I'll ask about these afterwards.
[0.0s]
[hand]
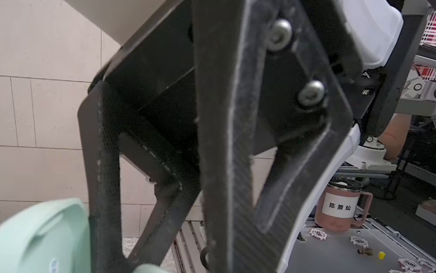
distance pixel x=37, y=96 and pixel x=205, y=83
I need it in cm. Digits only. 57
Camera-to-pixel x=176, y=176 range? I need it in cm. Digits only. 13
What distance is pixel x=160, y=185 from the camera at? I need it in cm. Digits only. 13
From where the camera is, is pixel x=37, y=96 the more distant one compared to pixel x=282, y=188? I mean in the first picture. Yes.
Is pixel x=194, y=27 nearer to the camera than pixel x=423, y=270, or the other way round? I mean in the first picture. pixel x=194, y=27
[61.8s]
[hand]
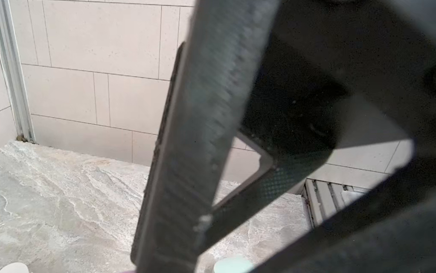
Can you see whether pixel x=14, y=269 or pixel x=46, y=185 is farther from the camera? pixel x=46, y=185
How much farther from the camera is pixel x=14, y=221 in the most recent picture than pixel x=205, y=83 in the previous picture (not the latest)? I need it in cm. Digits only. 35
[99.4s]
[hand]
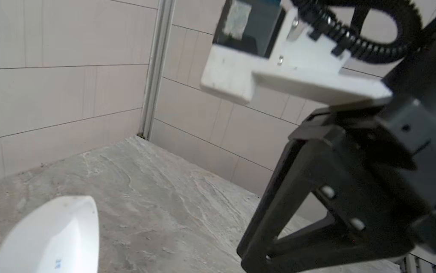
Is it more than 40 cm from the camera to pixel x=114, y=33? Yes.
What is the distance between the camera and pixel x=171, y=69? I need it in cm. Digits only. 86
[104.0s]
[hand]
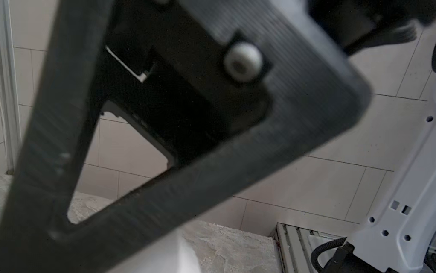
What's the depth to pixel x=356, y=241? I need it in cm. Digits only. 37
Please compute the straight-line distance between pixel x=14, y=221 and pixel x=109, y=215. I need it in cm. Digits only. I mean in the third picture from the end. 17
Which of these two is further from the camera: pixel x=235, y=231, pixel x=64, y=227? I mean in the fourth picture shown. pixel x=235, y=231
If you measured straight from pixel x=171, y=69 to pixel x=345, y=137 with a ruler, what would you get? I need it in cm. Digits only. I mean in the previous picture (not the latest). 76
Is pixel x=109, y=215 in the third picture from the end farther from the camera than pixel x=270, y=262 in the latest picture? No.
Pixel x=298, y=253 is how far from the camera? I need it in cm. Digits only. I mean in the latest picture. 62
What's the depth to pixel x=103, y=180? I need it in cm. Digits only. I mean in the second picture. 56
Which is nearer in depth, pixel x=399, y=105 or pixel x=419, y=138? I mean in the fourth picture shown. pixel x=419, y=138
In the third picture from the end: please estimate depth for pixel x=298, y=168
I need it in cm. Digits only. 12
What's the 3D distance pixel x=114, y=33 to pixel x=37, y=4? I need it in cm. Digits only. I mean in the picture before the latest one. 21
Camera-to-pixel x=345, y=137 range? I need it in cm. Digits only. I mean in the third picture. 15
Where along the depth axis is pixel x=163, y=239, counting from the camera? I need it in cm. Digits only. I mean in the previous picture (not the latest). 49
